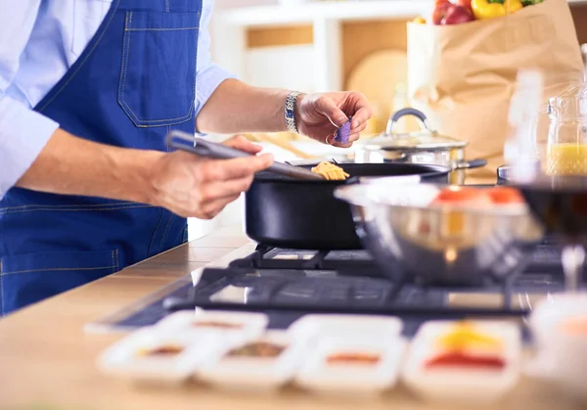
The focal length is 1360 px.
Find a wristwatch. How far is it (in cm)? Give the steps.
Pixel: (292, 112)
Opposite edges: (292, 91), (292, 131)
Size in pixels = 131 - 91 = 40 px
Real size ≈ 6.7 cm
Depth = focal length · real size / size in pixels = 1360 · 6.7 / 40 = 227.8 cm
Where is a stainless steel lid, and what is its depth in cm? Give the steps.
Pixel: (410, 138)
Opposite edges: (355, 143), (466, 142)
Size in pixels = √((466 - 355)² + (143 - 142)²) = 111 px
Real size ≈ 20.7 cm
Depth = focal length · real size / size in pixels = 1360 · 20.7 / 111 = 253.6 cm
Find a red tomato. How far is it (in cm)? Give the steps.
Pixel: (464, 197)
Opposite edges: (436, 196), (490, 199)
Size in pixels = √((490 - 436)² + (199 - 196)²) = 54 px
Real size ≈ 5.8 cm
Depth = focal length · real size / size in pixels = 1360 · 5.8 / 54 = 146.1 cm
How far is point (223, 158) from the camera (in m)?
1.633
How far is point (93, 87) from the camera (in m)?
1.968
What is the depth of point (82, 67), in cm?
195.7
